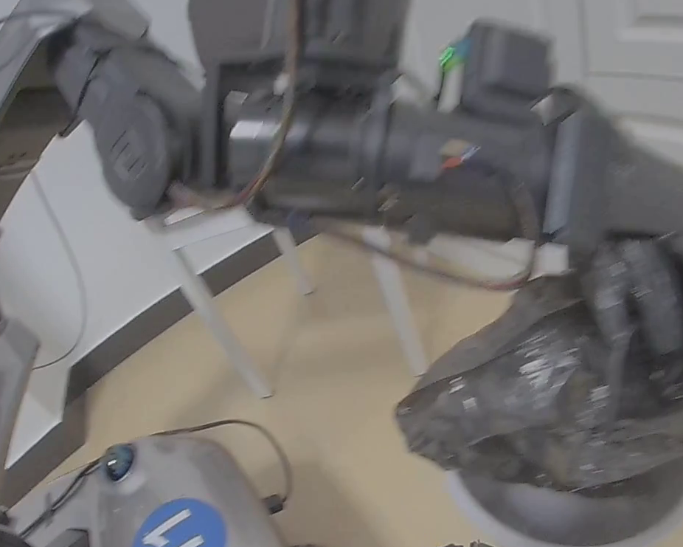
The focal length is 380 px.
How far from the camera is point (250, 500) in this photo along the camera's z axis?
13.25 inches

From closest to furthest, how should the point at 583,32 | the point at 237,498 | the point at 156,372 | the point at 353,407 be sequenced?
1. the point at 237,498
2. the point at 583,32
3. the point at 353,407
4. the point at 156,372

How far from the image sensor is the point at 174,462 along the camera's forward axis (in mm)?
364

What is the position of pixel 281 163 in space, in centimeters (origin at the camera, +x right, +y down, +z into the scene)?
(-2.3, -4.1, 14.8)

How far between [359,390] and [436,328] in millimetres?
208

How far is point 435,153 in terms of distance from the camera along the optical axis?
134 mm

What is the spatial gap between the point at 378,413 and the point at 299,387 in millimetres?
198

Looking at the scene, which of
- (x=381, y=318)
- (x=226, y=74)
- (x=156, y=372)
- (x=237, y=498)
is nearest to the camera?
(x=226, y=74)

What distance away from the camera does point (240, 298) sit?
121.0 cm

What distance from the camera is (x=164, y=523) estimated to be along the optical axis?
0.983 feet

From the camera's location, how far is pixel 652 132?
374 mm

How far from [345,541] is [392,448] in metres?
0.17

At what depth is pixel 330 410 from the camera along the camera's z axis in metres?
0.69

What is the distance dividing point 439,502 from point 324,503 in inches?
7.09

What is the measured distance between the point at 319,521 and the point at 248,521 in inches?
9.65

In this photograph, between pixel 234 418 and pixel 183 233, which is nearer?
pixel 183 233

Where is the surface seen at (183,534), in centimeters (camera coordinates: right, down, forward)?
(-15.2, 21.2, 28.6)

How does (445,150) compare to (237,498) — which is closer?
(445,150)

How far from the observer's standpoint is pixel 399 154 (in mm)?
136

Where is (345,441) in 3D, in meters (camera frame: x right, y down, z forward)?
(-0.003, 0.278, 0.613)

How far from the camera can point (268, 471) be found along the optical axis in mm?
617

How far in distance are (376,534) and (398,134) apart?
51.1 cm
